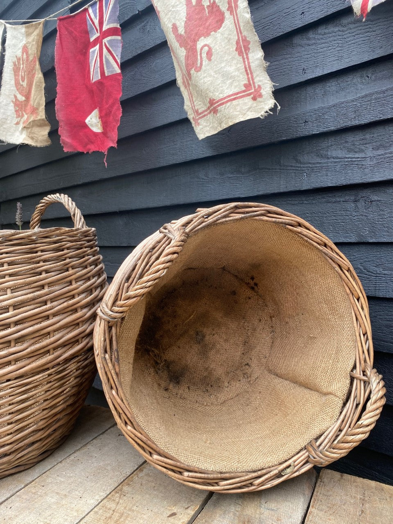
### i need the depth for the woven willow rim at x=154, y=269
76 cm

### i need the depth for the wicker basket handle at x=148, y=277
76 cm

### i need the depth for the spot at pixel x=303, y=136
111 cm

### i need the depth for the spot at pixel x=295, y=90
112 cm

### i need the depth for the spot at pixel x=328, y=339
94 cm

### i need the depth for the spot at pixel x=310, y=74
108 cm

